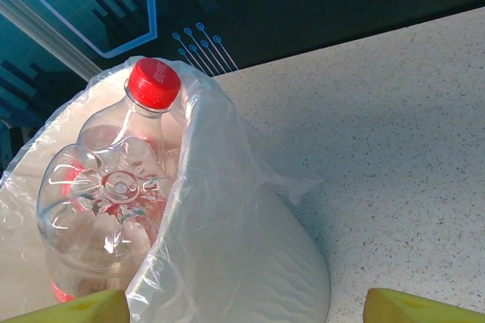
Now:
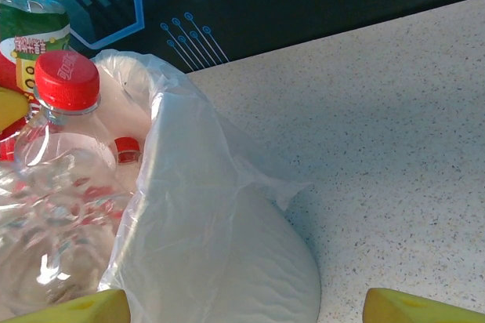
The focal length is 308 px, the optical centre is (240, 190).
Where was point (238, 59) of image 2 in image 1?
[247, 67]
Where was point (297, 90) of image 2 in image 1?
[305, 97]
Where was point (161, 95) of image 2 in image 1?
[196, 97]
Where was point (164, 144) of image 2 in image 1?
[199, 138]
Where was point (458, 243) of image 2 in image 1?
[463, 241]
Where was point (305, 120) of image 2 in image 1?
[313, 125]
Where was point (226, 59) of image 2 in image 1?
[236, 68]
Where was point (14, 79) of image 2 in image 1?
moved
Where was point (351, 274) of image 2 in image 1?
[360, 271]
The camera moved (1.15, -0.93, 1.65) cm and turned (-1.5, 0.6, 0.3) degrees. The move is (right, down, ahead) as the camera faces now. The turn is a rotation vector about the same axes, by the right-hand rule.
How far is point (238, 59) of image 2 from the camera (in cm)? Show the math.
Match in image 1: (247, 67)
Lens distortion: small
With the camera's turn undone = (247, 67) rotated by (1.5, -0.6, -0.3) degrees = (243, 58)
Disparity in x = 243 - 238 = 5 px, too small to triangulate
Depth ≈ 67.4 cm
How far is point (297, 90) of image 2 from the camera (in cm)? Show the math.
Match in image 1: (305, 97)
Lens distortion: small
With the camera's turn undone = (305, 97) rotated by (1.5, -0.6, -0.3) degrees = (302, 88)
Disparity in x = 302 - 297 = 5 px, too small to triangulate
Depth ≈ 53.7 cm
